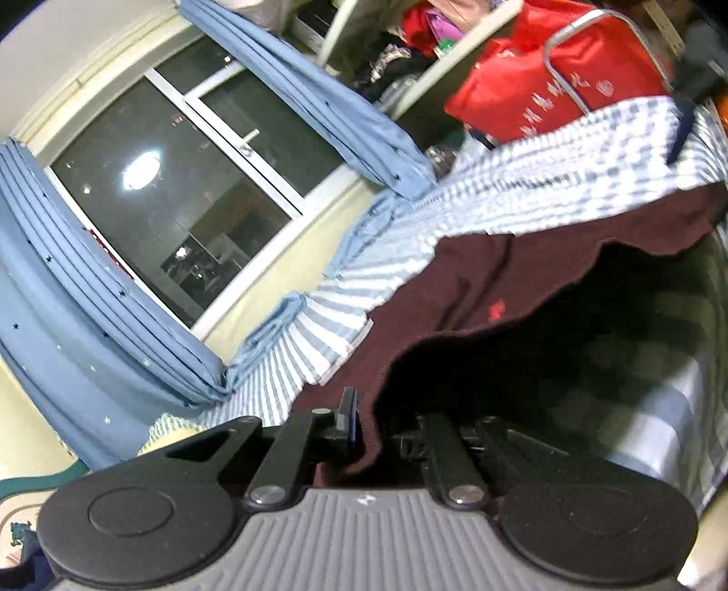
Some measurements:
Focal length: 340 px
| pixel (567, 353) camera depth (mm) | 247 |
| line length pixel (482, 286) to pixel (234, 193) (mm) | 1561 |
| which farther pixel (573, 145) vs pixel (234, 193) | pixel (234, 193) |
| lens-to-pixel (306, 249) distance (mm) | 1598 |
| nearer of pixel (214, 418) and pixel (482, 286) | pixel (482, 286) |
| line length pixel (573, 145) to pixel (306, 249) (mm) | 1280 |
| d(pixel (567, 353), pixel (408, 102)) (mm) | 1412 |
